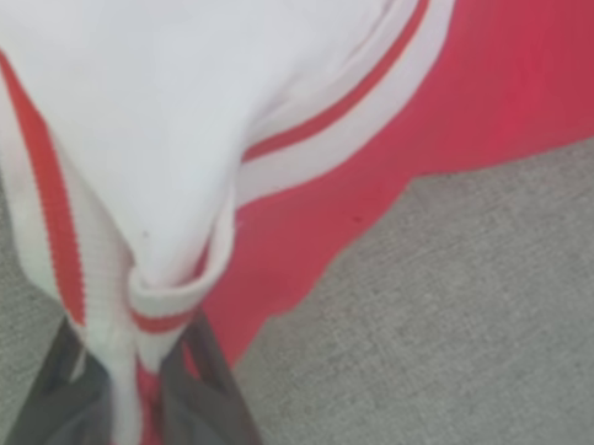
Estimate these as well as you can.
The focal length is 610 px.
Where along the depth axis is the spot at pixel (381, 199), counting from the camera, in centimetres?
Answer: roughly 15.7 cm
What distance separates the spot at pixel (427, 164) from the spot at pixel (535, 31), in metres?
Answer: roughly 0.047 m
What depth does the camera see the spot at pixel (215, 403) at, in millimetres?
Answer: roughly 76 mm
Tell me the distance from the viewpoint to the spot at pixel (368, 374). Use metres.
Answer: roughly 0.156 m
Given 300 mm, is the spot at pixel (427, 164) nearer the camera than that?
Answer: yes
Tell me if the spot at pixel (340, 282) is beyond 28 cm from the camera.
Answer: no
